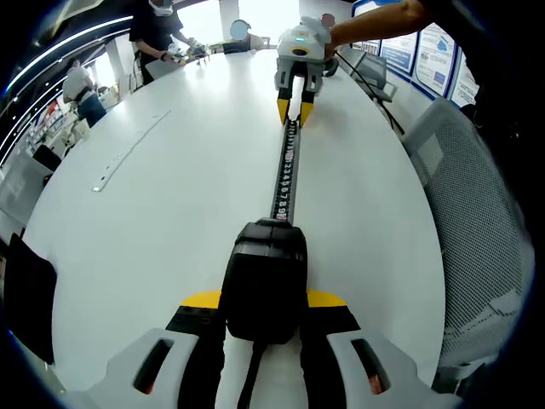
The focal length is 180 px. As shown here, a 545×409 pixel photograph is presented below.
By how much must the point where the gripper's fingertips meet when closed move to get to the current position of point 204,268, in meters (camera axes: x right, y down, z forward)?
(-0.068, 0.005, 0.053)

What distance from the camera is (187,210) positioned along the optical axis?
208 mm

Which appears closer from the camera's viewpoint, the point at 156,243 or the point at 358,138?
the point at 156,243

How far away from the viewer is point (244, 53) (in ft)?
3.583

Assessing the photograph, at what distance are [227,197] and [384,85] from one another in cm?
282.8

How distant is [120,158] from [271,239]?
0.407m

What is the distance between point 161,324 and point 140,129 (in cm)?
45.7

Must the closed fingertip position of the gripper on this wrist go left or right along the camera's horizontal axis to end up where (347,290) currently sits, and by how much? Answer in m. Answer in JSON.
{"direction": "right", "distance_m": 0.076}

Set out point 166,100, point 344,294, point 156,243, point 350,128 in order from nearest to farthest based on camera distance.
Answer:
point 344,294 < point 156,243 < point 350,128 < point 166,100

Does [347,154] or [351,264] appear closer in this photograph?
[351,264]

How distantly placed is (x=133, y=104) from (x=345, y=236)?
0.926 m

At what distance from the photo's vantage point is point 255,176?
237mm

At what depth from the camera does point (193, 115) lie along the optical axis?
36.2 centimetres

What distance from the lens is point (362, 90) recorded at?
49.6 centimetres

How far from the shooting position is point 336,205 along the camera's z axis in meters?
0.209

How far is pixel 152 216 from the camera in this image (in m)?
0.203

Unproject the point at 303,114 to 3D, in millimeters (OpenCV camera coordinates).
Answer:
(63, -164, 284)

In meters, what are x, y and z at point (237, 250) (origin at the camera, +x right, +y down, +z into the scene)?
(-0.015, 0.021, 0.085)

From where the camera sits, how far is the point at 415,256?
16.6 cm

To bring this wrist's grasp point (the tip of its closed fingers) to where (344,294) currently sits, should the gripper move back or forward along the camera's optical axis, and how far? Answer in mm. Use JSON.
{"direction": "forward", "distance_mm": 35}

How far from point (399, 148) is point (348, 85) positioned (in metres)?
0.412

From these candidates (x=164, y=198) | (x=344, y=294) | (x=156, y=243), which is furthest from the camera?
(x=164, y=198)

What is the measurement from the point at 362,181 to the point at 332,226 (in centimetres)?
9.3

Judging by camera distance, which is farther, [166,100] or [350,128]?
[166,100]

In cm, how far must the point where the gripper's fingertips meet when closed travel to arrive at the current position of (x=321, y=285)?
6.6

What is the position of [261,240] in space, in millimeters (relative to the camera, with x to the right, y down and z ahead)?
(-4, 16, 87)

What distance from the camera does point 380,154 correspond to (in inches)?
10.57
